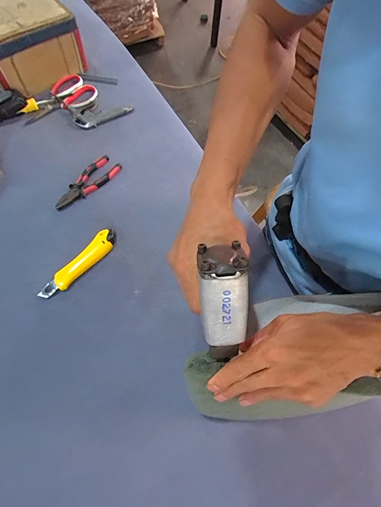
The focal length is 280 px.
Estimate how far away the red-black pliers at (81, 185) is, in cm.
57.6
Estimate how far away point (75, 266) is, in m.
0.496
